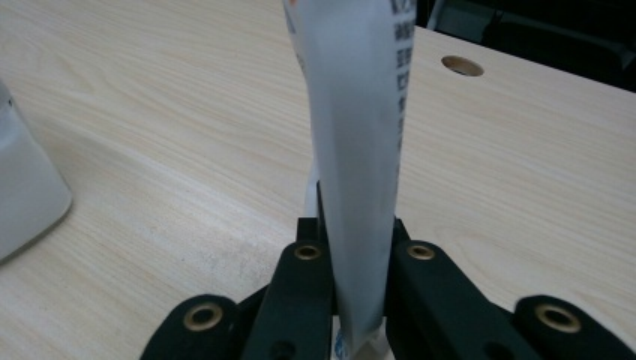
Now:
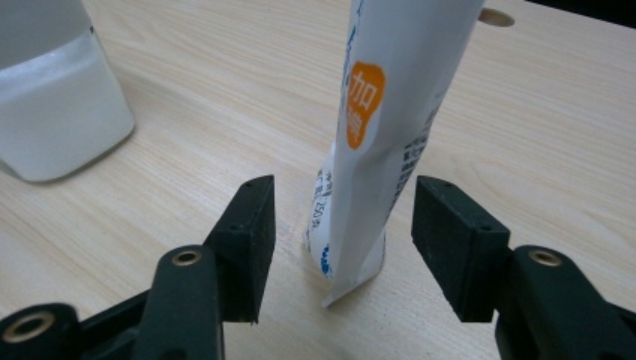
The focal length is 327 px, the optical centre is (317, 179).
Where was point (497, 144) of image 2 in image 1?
[480, 212]
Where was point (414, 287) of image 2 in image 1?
out of view
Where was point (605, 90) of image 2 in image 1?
[575, 146]
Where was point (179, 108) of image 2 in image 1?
[128, 177]
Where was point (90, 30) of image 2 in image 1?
[9, 103]
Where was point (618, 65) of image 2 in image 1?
[583, 118]
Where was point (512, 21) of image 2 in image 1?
[481, 70]
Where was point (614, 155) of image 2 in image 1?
[594, 220]
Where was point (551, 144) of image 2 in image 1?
[533, 210]
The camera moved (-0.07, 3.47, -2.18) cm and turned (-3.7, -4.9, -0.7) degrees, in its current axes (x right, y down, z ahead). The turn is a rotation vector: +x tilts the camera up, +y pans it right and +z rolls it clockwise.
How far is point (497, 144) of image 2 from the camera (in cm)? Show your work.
Same point in image 1: (480, 212)
Lens distortion: small
Corrected for the turn = (480, 212) rotated by (3.7, 4.9, 0.7) degrees = (515, 194)
Disparity in y = 194 - 144 = 50 px
Pixels from centre = 194 - 179 = 15 px
Depth = (focal length * move down - pixels from centre * move ahead) / disparity = (327 * 3.47 - 15 * (-2.18)) / 50 = (1134.69 - (-32.7)) / 50 = 1167.39 / 50 = 23.3 cm
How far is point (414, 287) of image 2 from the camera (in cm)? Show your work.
Same point in image 1: out of view, so can't triangulate
Depth by eye ~ 15.8 cm
